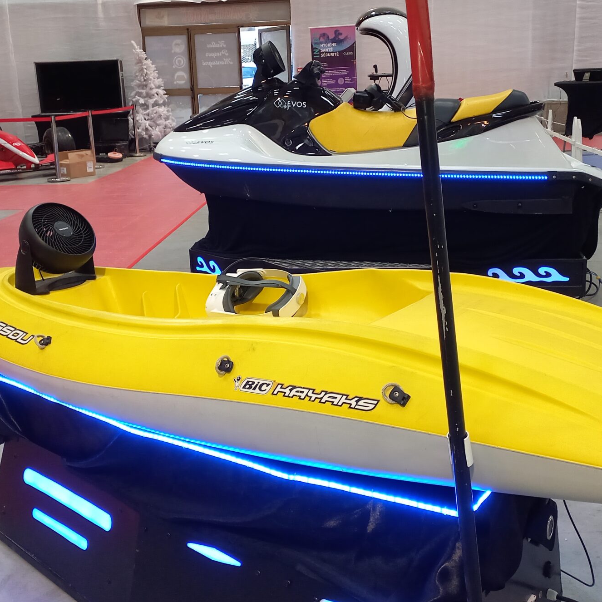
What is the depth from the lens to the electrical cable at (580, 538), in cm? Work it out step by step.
Edge pixels: (563, 499), (590, 587)
Physical size across the view ≈ 25.2 cm
Size in the image = √((590 - 563)² + (587 - 499)²) = 92 px
Focal length ≈ 840 px
Distance from the camera = focal length · physical size / size in the image = 840 · 25.2 / 92 = 230.1 cm
